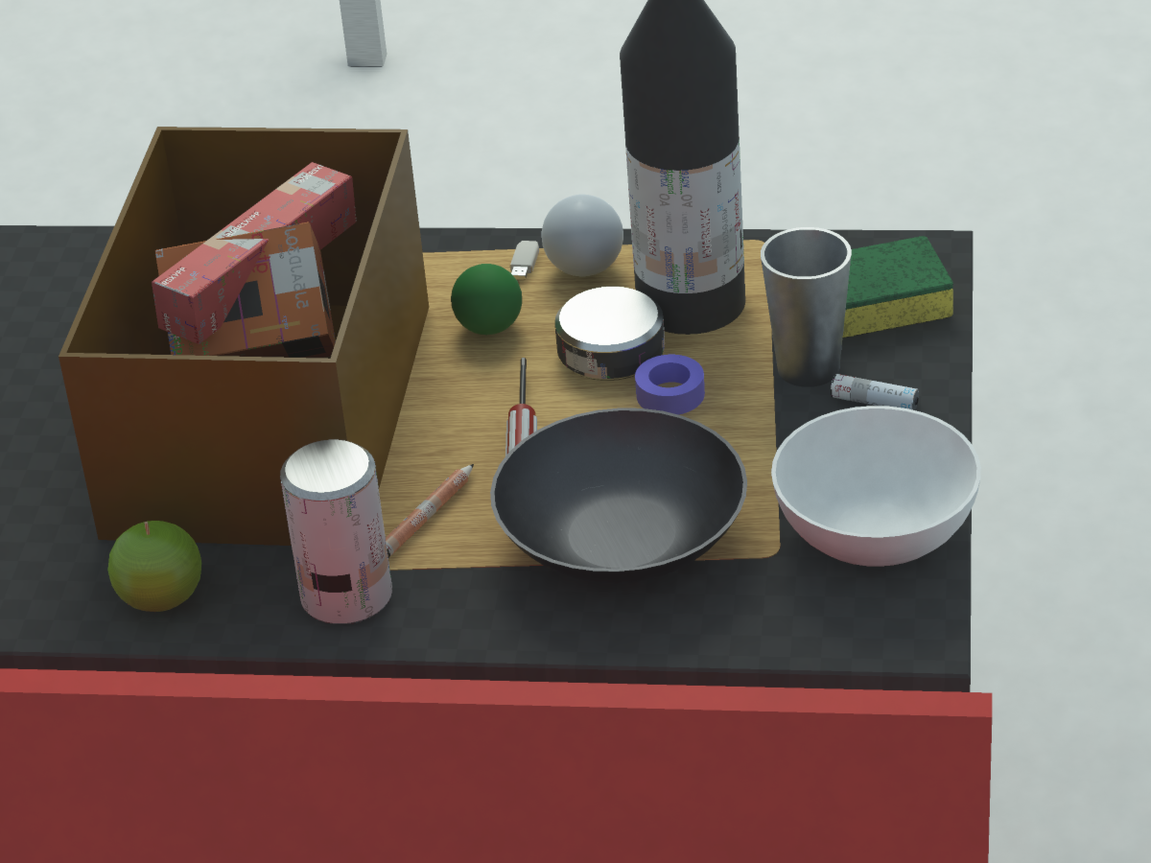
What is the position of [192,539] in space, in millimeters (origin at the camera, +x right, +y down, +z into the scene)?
(-274, 77, 2143)

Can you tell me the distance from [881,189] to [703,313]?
1272 mm

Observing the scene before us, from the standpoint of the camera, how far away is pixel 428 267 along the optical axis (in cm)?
246.7

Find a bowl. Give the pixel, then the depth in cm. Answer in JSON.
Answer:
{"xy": [876, 483], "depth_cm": 219.5}

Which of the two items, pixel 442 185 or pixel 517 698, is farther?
pixel 442 185

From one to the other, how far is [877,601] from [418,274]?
0.495m

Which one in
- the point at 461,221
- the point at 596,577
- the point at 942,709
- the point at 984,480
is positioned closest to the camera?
the point at 942,709

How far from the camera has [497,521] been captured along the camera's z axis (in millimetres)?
2129

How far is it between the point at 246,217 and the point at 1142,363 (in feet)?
4.441

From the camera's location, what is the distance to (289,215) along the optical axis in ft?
7.380

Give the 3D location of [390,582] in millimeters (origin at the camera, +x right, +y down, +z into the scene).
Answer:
(-132, 108, 2137)

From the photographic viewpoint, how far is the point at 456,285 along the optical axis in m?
2.365

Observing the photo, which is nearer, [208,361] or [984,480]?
[208,361]

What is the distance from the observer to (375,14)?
12.574ft

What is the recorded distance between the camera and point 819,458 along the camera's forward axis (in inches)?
86.18

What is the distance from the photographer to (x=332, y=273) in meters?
2.408

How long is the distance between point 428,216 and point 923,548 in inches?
63.26

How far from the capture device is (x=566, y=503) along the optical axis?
2.204 m
